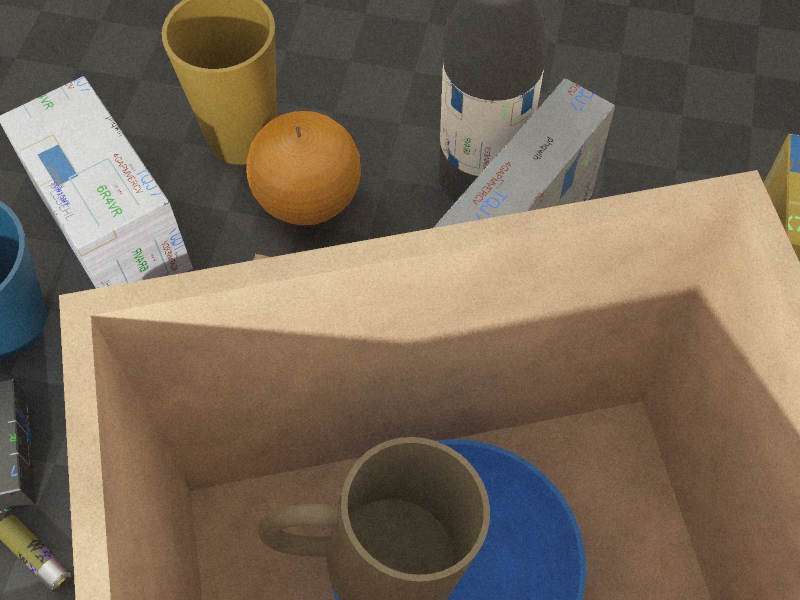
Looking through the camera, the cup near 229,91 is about sixty-five centimetres away.
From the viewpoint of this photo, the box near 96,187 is sixty-two centimetres away.
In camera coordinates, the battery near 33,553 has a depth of fifty-eight centimetres.
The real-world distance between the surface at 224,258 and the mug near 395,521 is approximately twenty-three centimetres.
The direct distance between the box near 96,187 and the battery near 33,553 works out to twenty-one centimetres.
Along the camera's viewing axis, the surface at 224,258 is sixty-nine centimetres out.
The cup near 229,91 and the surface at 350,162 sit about nine centimetres from each other.
